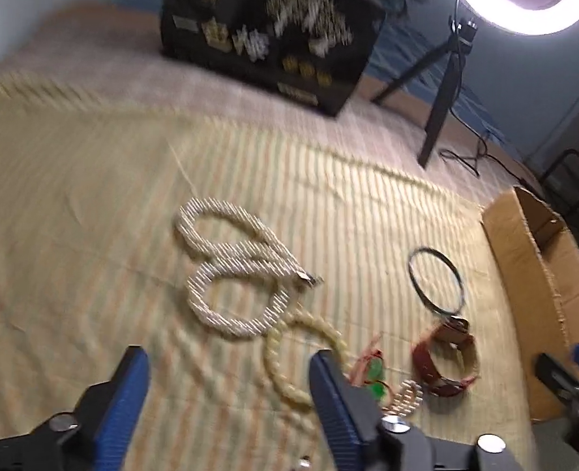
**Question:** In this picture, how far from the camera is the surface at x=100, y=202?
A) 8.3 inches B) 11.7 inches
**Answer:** A

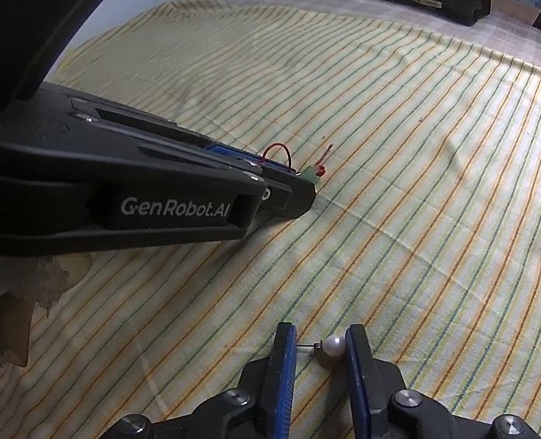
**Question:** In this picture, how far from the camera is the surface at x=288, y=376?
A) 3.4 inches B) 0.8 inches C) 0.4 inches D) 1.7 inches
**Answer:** A

